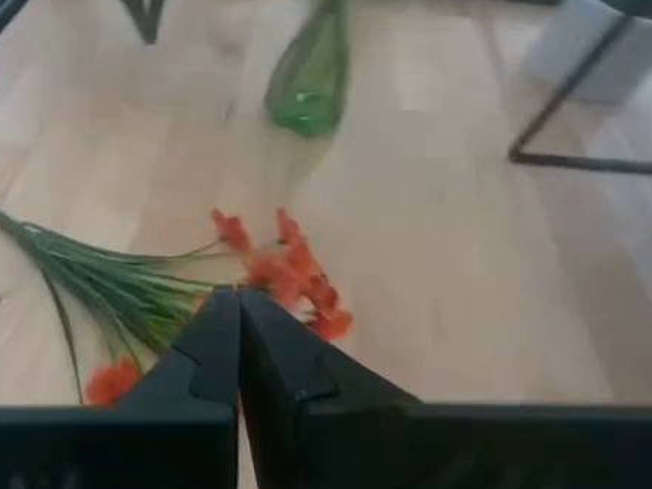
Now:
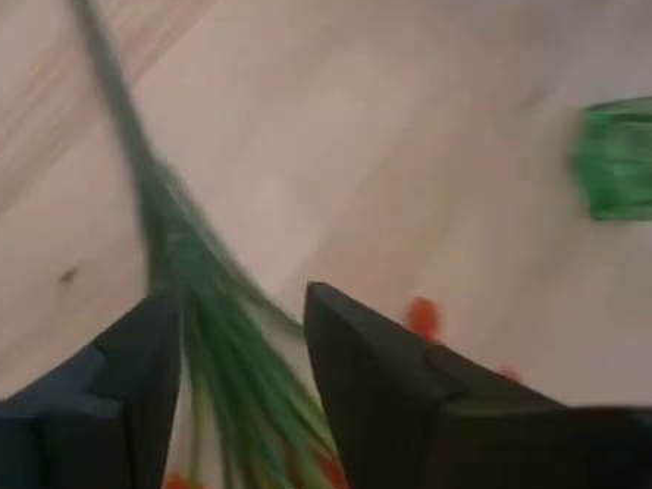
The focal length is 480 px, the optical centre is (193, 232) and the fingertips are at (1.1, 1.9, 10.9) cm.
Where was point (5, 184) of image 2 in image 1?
out of view
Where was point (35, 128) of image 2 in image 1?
out of view
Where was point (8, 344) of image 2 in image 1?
out of view
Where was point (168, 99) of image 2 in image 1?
[21, 203]
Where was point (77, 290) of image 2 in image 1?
[6, 304]
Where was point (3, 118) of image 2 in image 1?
out of view
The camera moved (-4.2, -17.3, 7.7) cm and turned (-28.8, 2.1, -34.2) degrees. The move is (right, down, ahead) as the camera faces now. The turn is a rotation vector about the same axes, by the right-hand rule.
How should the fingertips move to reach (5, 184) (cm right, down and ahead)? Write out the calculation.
In image 1: out of view, so can't triangulate
Depth ≈ 15.7 cm
Right of the camera = (x - centre x) * depth / focal length = (5 - 193) * 15.7 / 480 = -6.1 cm
Down from the camera = (y - centre y) * depth / focal length = (184 - 232) * 15.7 / 480 = -1.6 cm
Offset = (right, down, depth) - fingertips = (-6.1, -1.6, 15.7) - (1.1, 1.9, 10.9) = (-7.2, -3.5, 4.8) cm
Between the fingers? no
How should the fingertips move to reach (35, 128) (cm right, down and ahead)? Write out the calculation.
In image 1: out of view, so can't triangulate
Depth ≈ 16.1 cm
Right of the camera = (x - centre x) * depth / focal length = (35 - 193) * 16.1 / 480 = -5.3 cm
Down from the camera = (y - centre y) * depth / focal length = (128 - 232) * 16.1 / 480 = -3.5 cm
Offset = (right, down, depth) - fingertips = (-5.3, -3.5, 16.1) - (1.1, 1.9, 10.9) = (-6.4, -5.4, 5.2) cm
Between the fingers? no
